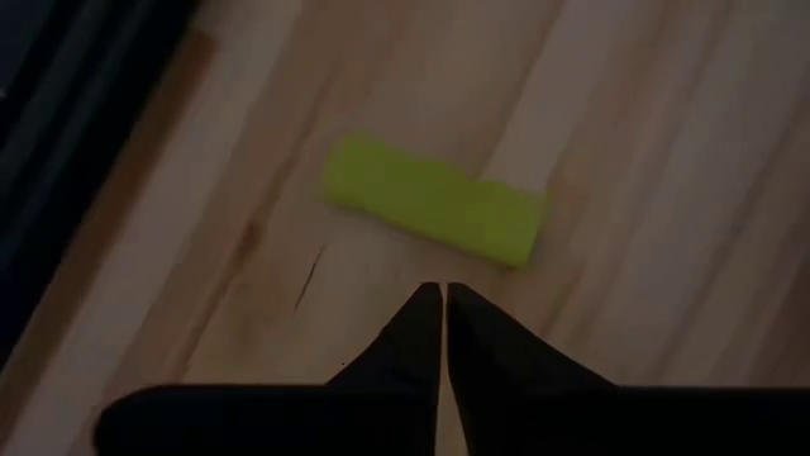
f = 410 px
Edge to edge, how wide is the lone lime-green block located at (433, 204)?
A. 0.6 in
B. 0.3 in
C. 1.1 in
C.
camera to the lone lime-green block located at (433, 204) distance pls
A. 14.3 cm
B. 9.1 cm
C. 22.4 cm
A.
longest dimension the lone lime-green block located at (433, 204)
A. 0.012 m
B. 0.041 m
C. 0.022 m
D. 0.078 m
D.
